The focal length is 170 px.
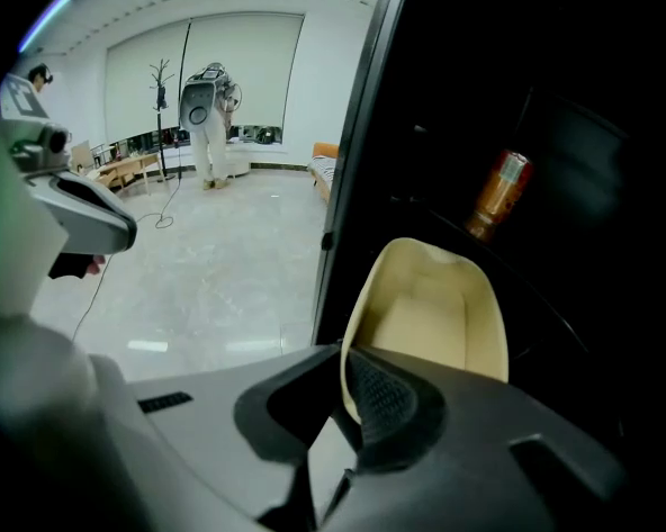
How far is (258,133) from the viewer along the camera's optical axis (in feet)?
6.871

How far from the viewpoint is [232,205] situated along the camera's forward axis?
1.338 m

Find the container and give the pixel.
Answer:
(433, 313)

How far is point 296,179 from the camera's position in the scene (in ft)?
6.948

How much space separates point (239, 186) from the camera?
170.2 centimetres

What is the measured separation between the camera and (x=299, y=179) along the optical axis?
212.0 centimetres

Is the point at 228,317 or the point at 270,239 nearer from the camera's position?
the point at 228,317

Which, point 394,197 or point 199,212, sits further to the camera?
point 199,212

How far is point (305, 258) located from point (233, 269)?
399 mm

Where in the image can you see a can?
(498, 194)

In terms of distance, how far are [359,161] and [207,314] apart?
802mm

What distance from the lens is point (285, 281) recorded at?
82.9 cm

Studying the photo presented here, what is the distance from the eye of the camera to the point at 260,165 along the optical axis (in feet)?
7.528

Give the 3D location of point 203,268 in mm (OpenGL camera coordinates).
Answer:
(-694, -15, -792)

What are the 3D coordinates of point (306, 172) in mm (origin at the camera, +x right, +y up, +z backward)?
(-423, 1456, -2446)

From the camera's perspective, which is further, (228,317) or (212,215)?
(212,215)

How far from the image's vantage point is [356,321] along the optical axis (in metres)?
0.116

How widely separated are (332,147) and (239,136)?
1.626 meters

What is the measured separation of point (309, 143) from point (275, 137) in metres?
0.554
